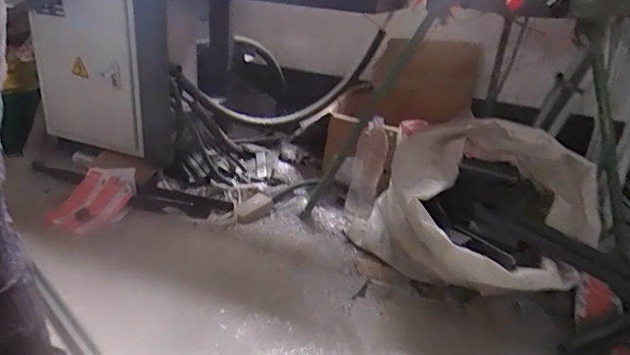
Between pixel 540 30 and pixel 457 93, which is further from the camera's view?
pixel 457 93

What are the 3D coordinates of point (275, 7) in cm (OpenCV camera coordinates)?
(-15.6, -67.3, 184.0)

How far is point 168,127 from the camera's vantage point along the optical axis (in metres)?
1.409

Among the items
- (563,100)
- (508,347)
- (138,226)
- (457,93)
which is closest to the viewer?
(508,347)

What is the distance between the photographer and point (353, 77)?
166.6 centimetres

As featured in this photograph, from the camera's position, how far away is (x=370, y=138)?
1.379 metres

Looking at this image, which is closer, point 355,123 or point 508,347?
point 508,347

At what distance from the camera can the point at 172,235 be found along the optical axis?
1269 millimetres

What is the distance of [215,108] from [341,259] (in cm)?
69.4

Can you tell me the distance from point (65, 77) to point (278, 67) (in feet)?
2.476

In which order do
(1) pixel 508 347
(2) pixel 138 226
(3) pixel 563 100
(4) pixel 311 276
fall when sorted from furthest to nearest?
(3) pixel 563 100 → (2) pixel 138 226 → (4) pixel 311 276 → (1) pixel 508 347

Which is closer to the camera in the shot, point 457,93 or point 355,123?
point 355,123

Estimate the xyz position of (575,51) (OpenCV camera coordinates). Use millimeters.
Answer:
(828, -399, 1471)

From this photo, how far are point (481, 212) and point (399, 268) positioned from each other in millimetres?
258

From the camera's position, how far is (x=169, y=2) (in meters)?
1.276

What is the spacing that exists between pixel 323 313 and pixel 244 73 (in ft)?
3.786

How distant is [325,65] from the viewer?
1767 mm

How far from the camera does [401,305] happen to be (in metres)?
1.075

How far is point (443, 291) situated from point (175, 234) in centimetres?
71.9

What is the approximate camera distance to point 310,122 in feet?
5.685

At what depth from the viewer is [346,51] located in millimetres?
1703

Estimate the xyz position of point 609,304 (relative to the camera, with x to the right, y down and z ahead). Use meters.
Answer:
(0.676, 0.292, 1.063)

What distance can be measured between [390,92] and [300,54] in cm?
46.0
